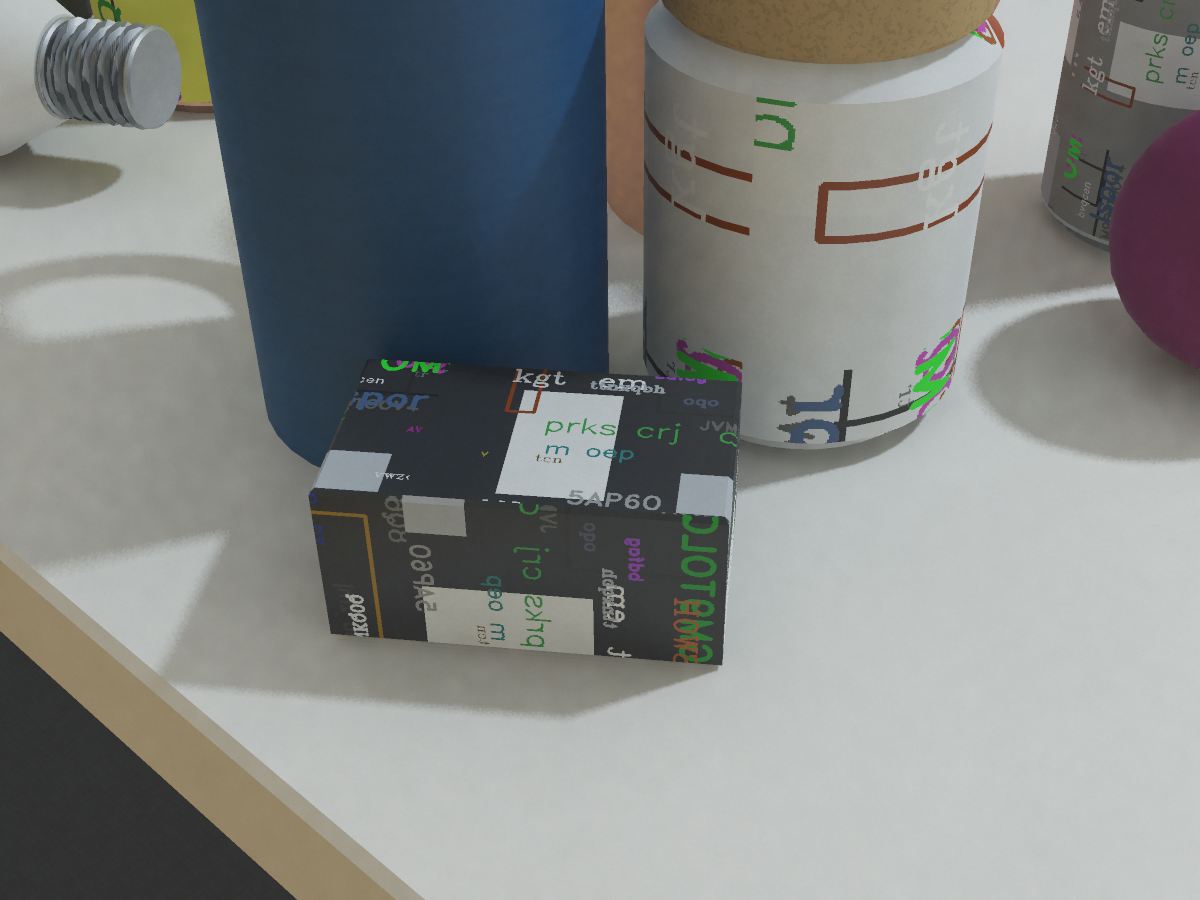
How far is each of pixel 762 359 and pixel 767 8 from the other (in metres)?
0.07

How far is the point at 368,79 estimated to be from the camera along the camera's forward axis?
0.25 m

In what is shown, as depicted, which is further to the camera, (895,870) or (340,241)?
(340,241)

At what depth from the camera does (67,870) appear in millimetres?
1101

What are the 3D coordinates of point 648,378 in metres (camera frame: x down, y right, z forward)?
(-0.012, 0.008, 0.271)

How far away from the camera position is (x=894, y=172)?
0.27 meters

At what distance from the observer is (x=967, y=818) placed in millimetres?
234

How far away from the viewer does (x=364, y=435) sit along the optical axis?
0.848 feet

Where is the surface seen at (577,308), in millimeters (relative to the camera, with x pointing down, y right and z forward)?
(-27, -4, 293)

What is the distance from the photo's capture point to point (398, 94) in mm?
250

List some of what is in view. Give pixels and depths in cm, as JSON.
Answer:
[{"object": "box", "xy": [531, 510], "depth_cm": 24.3}]

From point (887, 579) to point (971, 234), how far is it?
68mm

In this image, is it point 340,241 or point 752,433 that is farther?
point 752,433

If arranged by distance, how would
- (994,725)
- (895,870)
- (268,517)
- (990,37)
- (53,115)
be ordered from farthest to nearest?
(53,115)
(268,517)
(990,37)
(994,725)
(895,870)

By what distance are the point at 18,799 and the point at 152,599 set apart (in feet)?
3.20

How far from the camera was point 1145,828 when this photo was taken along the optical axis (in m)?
0.23

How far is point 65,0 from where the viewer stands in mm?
475
